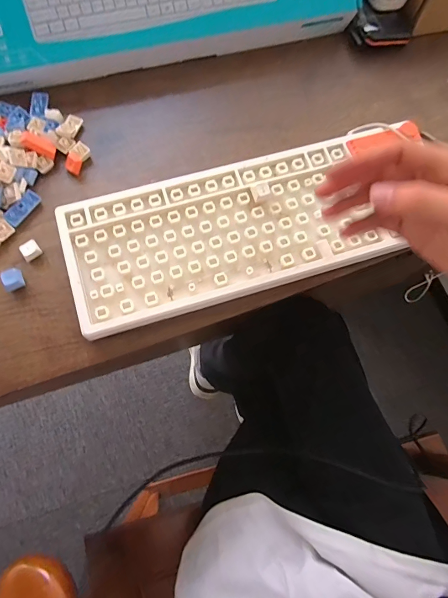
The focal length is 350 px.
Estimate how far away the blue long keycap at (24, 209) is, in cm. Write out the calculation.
Edges: (8, 223), (37, 194)
Real size ~ 4.5 cm
Size in pixels = sqrt((37 - 8)**2 + (223 - 194)**2) = 41 px
Depth = focal length * real size / size in pixels = 350 * 4.5 / 41 = 38.4 cm
